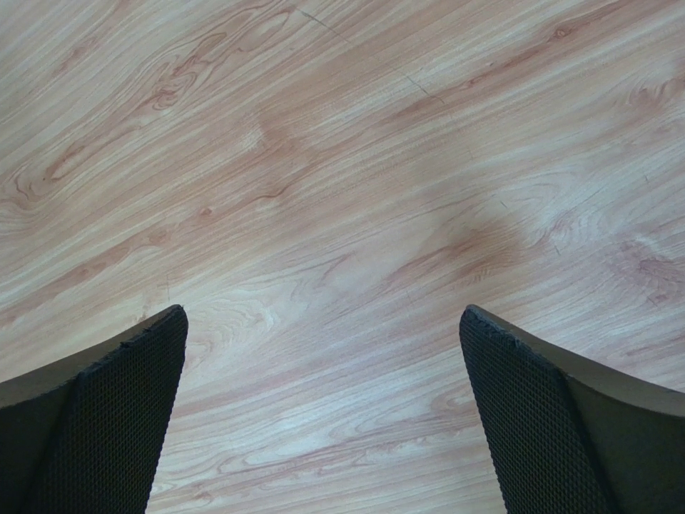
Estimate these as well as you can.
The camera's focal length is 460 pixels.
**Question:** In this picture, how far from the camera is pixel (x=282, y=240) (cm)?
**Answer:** Roughly 32.9 cm from the viewpoint.

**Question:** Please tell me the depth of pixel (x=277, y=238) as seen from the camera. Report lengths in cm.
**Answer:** The camera is 33.0 cm from pixel (x=277, y=238).

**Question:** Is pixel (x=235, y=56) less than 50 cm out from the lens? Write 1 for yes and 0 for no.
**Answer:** 1

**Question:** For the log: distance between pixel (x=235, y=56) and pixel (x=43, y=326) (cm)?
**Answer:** Around 29.5 cm, point to point.

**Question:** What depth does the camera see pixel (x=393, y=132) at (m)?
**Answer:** Estimated at 0.302 m.

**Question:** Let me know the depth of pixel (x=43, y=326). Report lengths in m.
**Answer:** 0.407 m or so.

